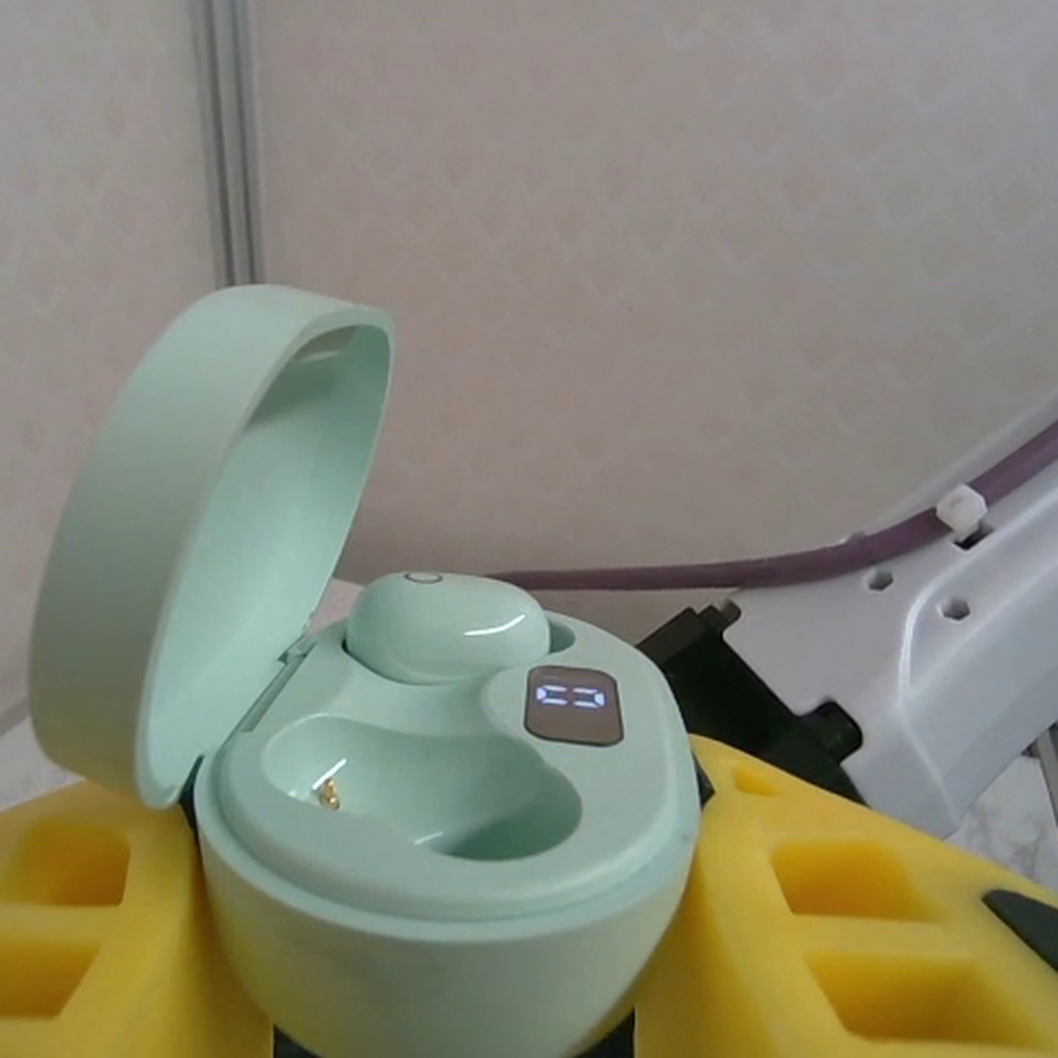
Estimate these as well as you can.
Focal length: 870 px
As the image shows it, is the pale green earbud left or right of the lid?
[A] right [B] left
[A]
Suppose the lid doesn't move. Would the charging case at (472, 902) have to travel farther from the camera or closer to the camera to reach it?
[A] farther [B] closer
[A]
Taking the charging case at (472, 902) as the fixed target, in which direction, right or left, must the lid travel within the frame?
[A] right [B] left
[A]
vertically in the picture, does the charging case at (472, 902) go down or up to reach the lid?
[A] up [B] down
[A]
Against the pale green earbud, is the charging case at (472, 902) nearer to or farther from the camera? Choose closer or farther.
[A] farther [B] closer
[B]
